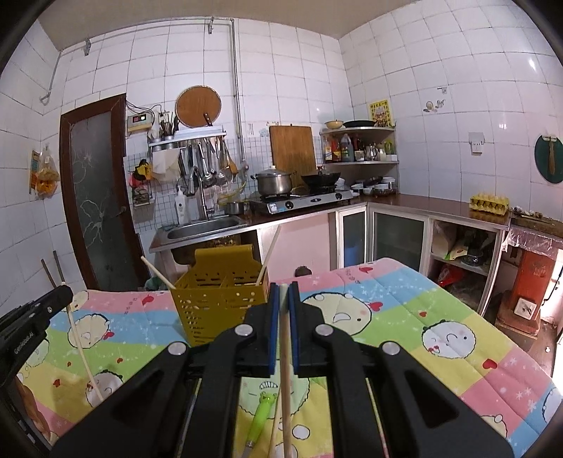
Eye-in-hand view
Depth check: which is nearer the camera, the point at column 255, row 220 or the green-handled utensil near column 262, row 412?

green-handled utensil near column 262, row 412

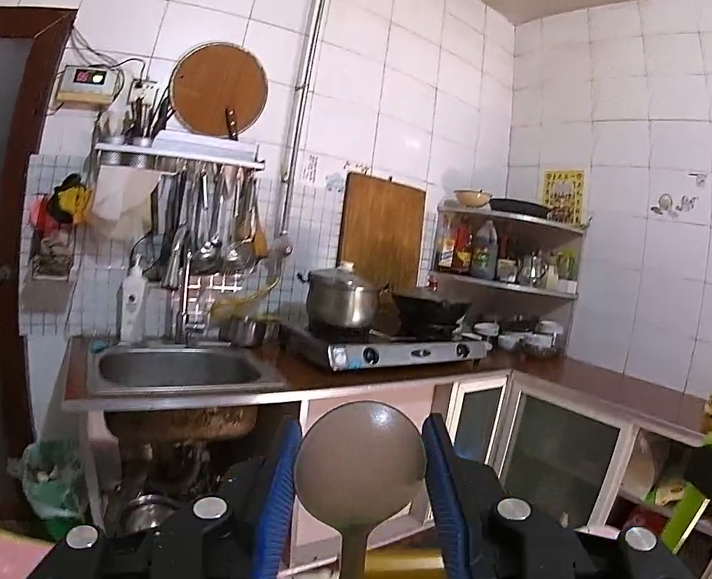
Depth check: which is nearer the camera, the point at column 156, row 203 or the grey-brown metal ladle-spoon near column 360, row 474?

grey-brown metal ladle-spoon near column 360, row 474

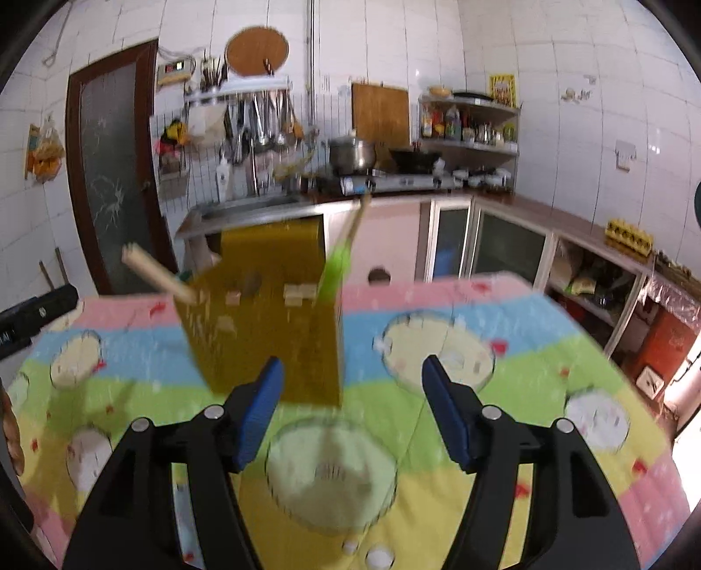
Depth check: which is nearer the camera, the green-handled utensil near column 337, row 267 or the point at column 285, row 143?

green-handled utensil near column 337, row 267

